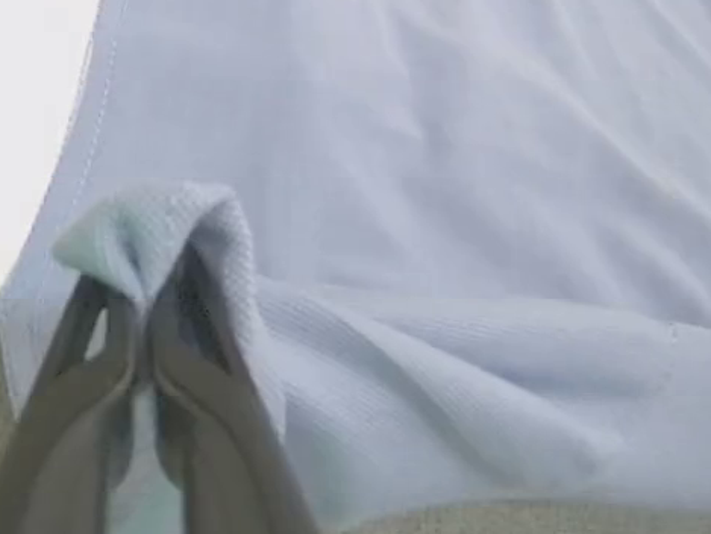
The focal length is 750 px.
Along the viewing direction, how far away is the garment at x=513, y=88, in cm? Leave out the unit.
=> 30.5
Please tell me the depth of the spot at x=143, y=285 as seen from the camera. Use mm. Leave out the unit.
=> 103
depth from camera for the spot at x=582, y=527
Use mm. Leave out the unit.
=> 268
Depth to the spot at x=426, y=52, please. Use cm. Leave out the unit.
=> 28.7
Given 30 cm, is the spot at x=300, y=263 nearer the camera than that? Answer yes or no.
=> Yes
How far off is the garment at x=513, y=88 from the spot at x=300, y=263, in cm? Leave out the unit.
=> 12.3
